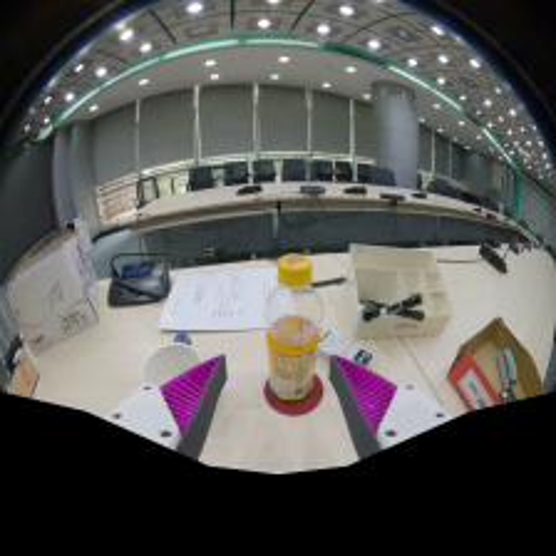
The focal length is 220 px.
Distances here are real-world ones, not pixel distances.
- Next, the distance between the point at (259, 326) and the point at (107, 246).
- Approximately 4.30 m
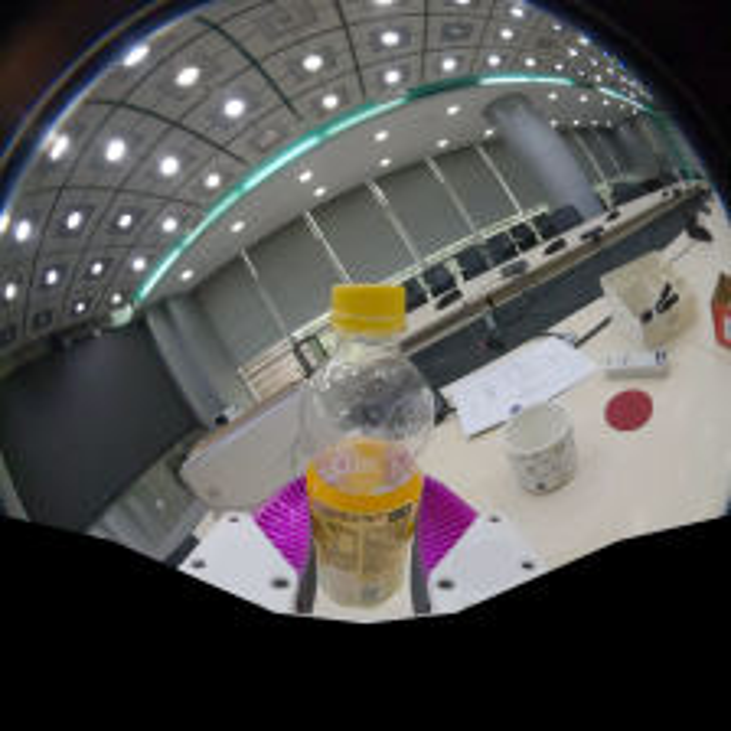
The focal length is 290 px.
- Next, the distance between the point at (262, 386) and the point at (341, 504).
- Approximately 5.66 m
